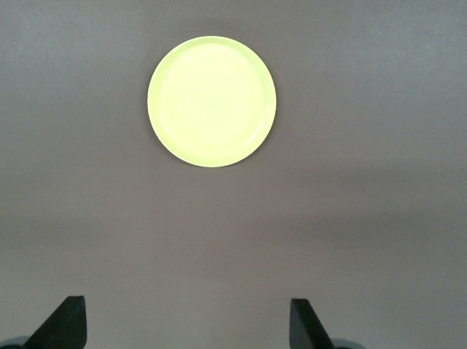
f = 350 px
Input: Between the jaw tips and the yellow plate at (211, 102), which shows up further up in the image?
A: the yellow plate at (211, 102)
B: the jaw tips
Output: A
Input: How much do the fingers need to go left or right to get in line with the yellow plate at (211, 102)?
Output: Right: 1.0 centimetres
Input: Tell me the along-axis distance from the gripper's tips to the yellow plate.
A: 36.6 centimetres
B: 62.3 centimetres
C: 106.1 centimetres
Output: A
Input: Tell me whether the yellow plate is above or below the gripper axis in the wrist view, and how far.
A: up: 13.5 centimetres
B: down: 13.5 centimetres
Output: A
